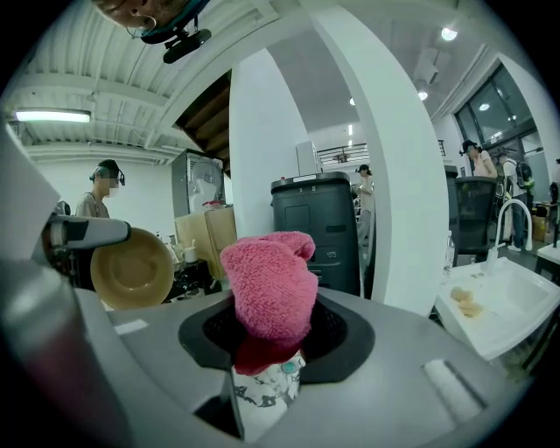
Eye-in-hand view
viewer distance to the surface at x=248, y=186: 931 millimetres
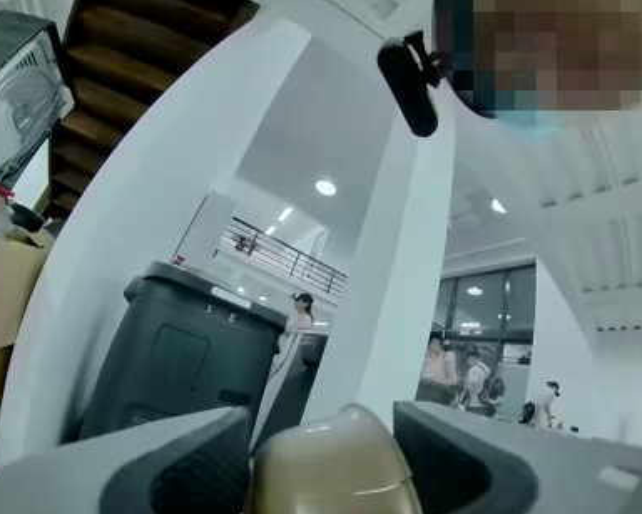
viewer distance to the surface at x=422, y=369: 667 millimetres
